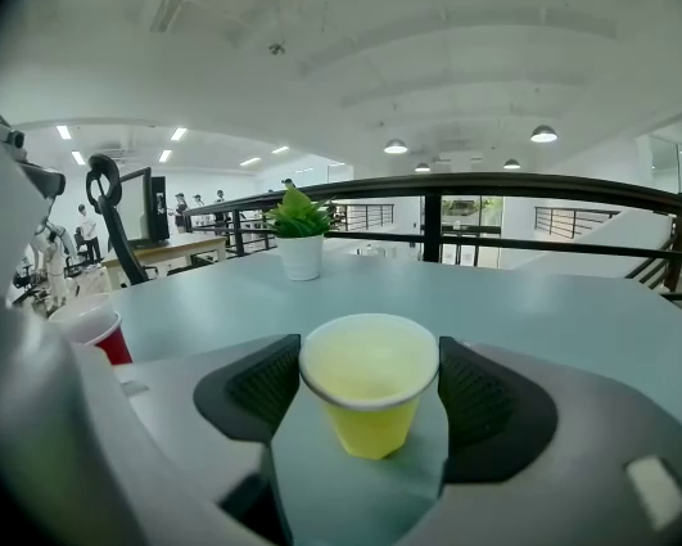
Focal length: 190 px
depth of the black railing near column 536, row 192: 0.4 m.
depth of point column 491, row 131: 3.5 m.
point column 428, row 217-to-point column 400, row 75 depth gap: 1.8 m.
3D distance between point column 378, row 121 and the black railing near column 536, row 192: 5.4 m.
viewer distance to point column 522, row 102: 2.1 m.
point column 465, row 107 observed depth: 3.0 m.
